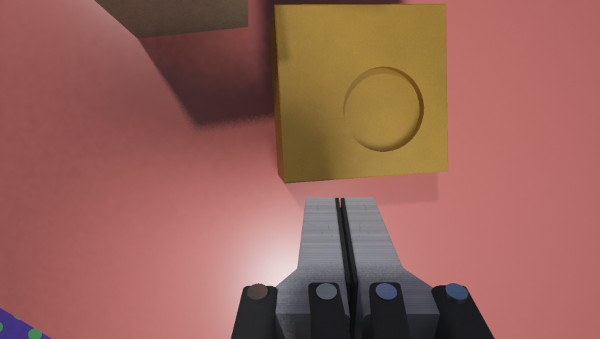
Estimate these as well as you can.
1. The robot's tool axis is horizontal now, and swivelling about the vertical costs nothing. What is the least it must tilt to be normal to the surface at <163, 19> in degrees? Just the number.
0
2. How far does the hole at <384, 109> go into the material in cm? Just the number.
0.4
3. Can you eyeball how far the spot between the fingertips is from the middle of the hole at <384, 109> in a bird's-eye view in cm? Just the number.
5.1
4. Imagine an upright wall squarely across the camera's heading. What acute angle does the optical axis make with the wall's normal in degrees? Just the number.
80
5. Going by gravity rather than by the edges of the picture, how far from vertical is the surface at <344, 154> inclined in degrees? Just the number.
90
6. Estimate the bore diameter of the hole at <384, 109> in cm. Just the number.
3.7
